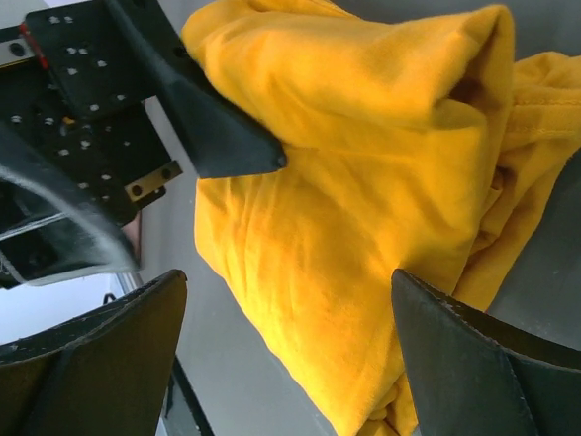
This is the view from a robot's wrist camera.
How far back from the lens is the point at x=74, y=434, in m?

0.073 meters

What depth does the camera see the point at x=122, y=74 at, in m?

0.201 meters

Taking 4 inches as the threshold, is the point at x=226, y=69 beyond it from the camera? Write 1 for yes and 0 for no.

1

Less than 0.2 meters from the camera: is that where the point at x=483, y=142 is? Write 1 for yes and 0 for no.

1

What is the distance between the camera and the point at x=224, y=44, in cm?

15.2 centimeters

